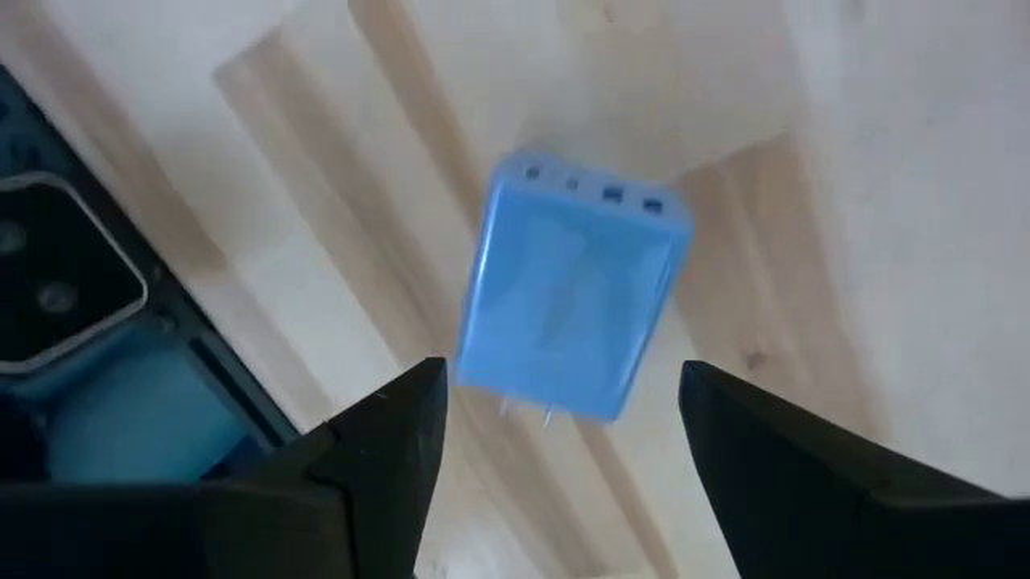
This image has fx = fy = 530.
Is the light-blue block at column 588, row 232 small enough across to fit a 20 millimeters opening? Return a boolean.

false

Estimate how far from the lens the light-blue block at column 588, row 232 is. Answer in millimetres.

107

